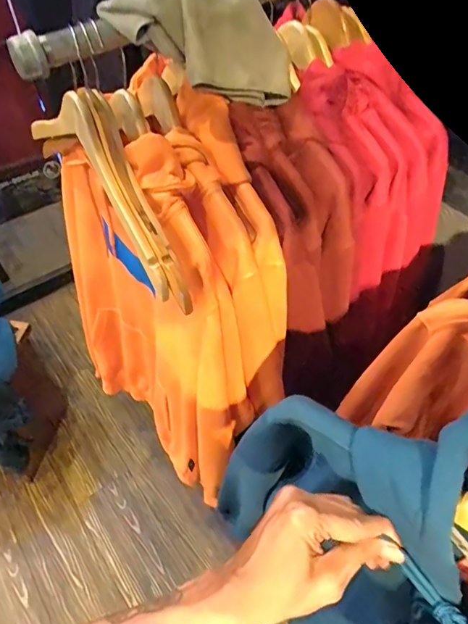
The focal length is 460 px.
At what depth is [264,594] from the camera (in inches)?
12.38

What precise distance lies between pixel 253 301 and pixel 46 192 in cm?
206.4

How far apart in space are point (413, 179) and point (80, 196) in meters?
0.534

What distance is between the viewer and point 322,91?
0.628 meters

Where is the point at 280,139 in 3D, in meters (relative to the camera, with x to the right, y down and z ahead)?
(0.062, -0.232, 0.617)

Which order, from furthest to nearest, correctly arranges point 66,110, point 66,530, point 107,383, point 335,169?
point 66,530
point 107,383
point 335,169
point 66,110

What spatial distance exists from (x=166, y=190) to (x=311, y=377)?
45.9 centimetres

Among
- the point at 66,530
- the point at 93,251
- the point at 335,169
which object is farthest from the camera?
the point at 66,530

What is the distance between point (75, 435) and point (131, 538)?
0.384m

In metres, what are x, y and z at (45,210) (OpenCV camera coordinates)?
(-0.998, -0.535, 2.386)

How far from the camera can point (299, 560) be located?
31.7 centimetres

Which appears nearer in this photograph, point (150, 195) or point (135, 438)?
point (150, 195)

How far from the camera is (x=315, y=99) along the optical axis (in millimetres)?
628

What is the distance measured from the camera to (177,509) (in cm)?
137.5

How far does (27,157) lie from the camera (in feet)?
6.423

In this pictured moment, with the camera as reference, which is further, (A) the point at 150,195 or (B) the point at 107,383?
(B) the point at 107,383

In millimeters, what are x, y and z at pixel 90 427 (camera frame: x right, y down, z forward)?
(-491, 396, 1537)

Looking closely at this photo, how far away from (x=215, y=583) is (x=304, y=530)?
8.0cm

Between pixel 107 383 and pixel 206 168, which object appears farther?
pixel 107 383

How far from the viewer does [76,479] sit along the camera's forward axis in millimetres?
1458

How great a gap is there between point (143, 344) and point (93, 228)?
0.277 metres

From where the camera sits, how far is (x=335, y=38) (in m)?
0.693

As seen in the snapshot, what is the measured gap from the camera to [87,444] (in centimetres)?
151.3
